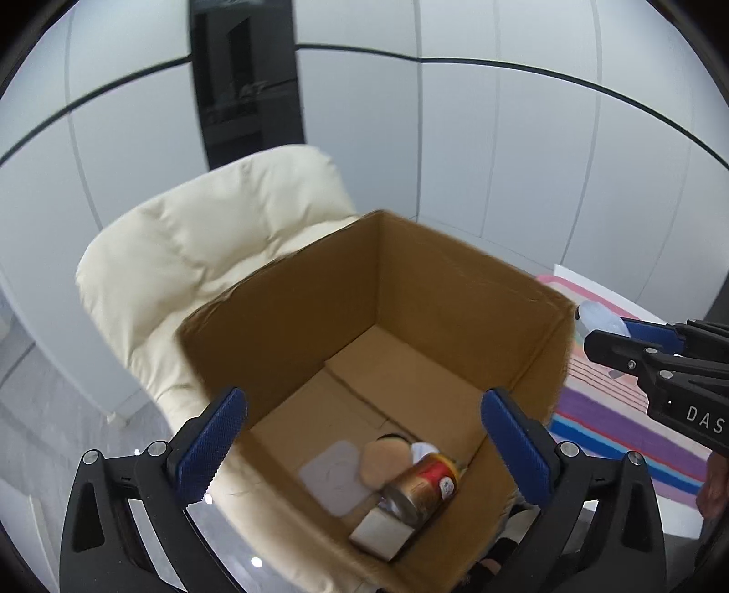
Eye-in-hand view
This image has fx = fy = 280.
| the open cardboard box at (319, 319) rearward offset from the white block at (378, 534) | 15.0 centimeters. |
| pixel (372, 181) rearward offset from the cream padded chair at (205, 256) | 83.3 centimeters. |
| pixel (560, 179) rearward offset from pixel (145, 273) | 60.9 centimeters. |
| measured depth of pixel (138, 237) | 29.2 centimeters. |
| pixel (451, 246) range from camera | 31.1 centimeters. |
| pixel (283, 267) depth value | 27.6 centimeters. |
